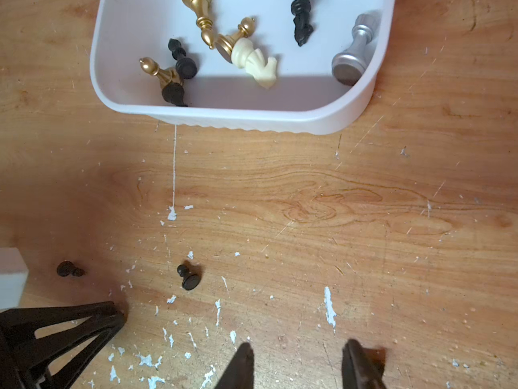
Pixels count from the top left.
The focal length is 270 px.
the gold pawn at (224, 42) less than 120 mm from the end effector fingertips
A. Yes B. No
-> B
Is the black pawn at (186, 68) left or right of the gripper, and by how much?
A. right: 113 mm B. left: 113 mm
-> B
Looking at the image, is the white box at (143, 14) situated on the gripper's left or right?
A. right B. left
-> B
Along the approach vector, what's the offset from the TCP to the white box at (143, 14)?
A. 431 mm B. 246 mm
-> B
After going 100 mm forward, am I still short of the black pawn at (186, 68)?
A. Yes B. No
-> A
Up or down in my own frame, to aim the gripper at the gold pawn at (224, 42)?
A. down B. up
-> B
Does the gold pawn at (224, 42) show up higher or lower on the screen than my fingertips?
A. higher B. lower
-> A
